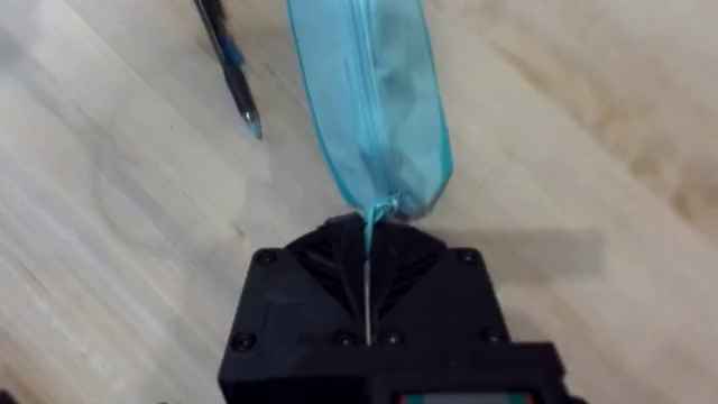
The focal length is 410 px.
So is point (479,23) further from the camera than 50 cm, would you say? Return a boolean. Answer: False
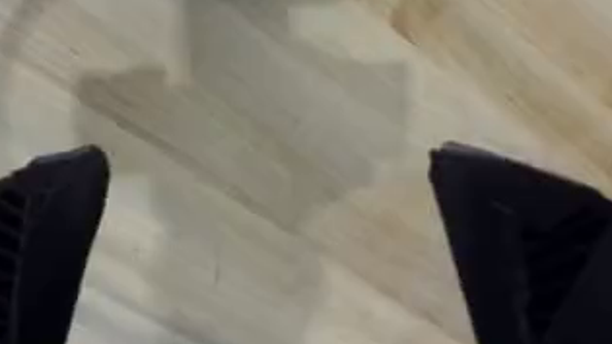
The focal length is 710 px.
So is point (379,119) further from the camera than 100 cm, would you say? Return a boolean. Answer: False
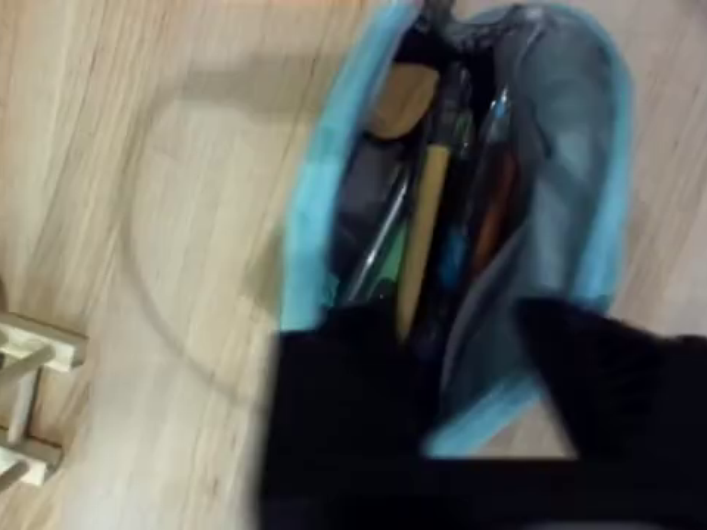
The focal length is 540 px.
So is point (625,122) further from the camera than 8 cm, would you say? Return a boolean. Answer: True
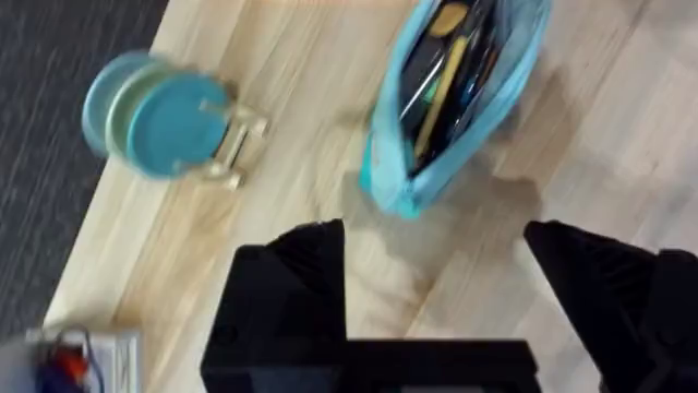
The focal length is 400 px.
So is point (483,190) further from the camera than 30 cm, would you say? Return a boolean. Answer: True
